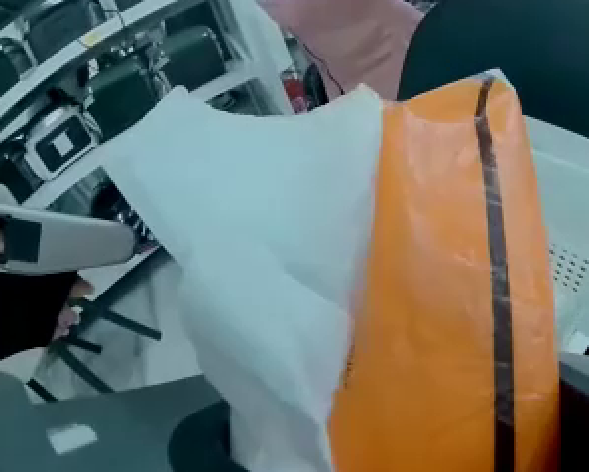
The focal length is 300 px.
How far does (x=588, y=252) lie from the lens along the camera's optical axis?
0.228 m

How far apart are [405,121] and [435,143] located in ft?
0.046

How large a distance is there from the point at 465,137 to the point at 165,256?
69.00 inches

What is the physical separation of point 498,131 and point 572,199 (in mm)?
259

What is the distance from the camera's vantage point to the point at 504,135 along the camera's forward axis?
0.075m

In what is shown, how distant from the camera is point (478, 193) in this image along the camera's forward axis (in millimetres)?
75

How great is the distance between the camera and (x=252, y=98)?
1.888 m

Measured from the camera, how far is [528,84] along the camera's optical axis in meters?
0.255

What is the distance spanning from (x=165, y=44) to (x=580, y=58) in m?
1.442

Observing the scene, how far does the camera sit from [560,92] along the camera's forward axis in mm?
221

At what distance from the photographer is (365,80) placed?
973mm

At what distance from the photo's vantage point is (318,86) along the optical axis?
183.2 centimetres

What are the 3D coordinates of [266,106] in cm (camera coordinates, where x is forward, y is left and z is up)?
(180.4, 20.3, 76.8)

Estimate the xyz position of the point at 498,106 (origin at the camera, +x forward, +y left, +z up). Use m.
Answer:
(0.078, -0.065, 0.045)

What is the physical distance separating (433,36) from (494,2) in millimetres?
109

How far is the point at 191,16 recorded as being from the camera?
1.646 meters

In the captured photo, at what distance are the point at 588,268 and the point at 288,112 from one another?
4.553 ft

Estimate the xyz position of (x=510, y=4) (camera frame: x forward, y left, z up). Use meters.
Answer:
(0.240, -0.241, 0.295)
